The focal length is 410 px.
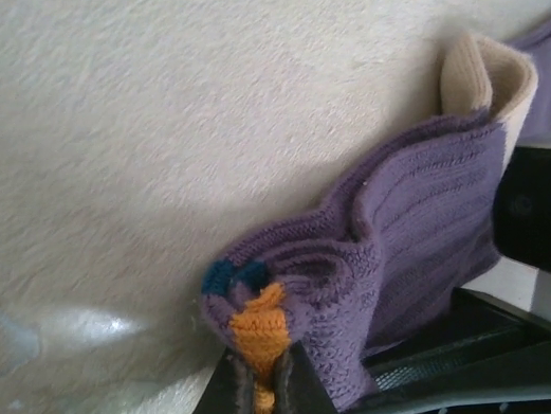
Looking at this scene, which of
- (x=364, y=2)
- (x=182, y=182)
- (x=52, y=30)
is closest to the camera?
(x=52, y=30)

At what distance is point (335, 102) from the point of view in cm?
10.8

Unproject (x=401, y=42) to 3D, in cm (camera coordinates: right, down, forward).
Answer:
(3.6, -4.8, 12.1)

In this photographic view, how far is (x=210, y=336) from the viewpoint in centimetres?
9.6

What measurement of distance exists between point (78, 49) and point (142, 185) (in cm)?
2.6

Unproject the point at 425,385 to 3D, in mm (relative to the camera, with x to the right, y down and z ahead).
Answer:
(39, 47, 108)

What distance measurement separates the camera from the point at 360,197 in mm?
101

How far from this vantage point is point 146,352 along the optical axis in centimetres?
8.6

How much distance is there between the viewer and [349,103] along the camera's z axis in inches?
4.39

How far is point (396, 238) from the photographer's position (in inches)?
4.44

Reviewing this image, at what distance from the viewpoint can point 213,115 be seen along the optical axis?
0.276ft

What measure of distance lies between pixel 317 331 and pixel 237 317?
0.063 ft

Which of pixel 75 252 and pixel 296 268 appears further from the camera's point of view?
pixel 296 268

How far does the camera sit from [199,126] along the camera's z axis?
0.082 meters

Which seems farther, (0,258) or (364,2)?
(364,2)

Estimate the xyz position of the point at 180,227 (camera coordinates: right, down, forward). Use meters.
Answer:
(-0.020, 0.004, 0.084)

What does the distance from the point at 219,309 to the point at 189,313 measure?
0.044 feet

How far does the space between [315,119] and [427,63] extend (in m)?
0.053

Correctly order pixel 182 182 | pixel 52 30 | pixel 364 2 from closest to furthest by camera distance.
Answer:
pixel 52 30 → pixel 182 182 → pixel 364 2

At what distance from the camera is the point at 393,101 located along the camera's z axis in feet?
0.409

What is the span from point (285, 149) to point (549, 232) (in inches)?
3.72

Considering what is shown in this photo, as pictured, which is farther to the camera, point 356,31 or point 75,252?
point 356,31

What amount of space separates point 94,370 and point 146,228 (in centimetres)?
3.0
